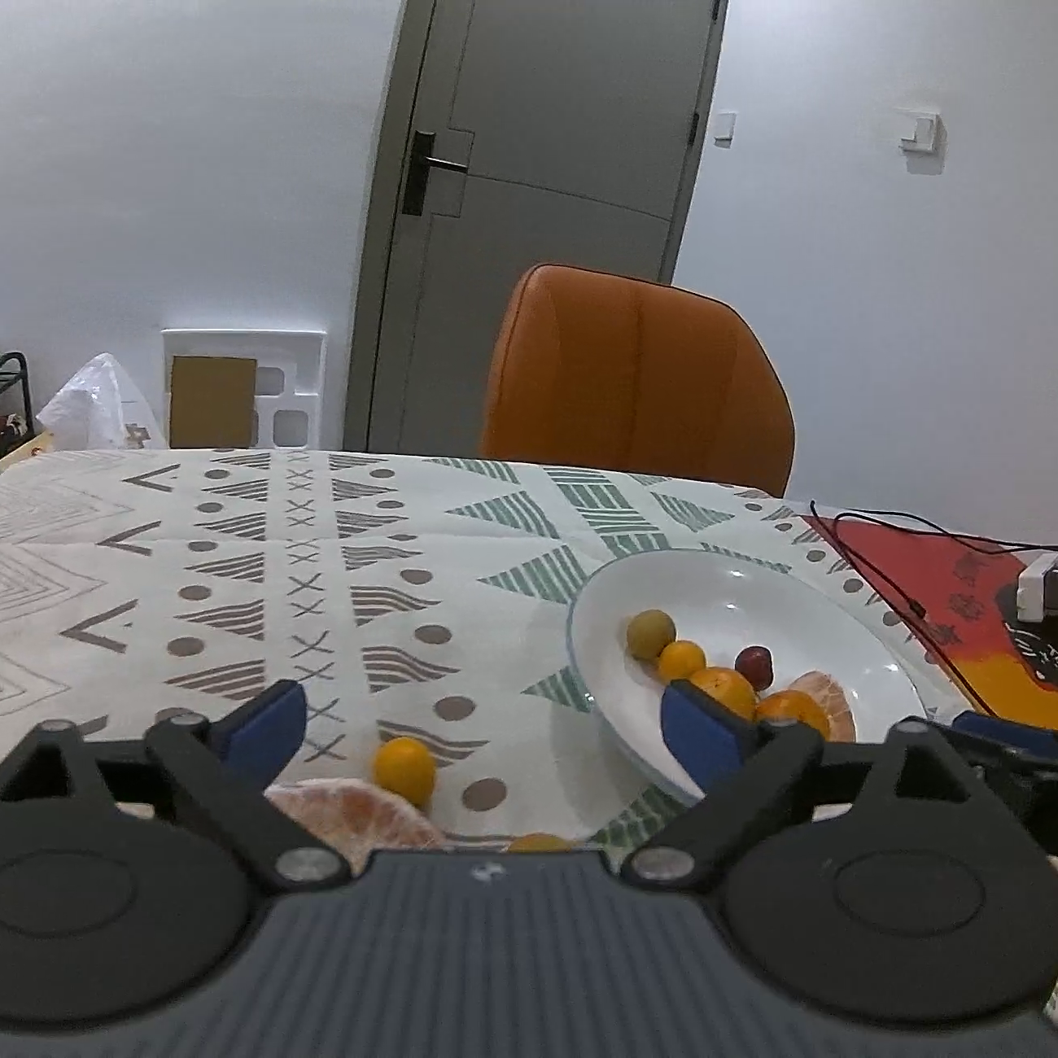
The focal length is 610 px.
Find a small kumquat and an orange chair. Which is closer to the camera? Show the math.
Small kumquat: at (404, 763), depth: about 21.6 cm
Orange chair: at (636, 383), depth: about 77.6 cm
Depths: 21.6 < 77.6
Answer: small kumquat
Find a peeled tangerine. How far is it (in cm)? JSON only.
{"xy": [356, 815], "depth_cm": 19.6}
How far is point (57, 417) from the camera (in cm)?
124.5
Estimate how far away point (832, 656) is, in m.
0.317
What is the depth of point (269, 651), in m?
0.275
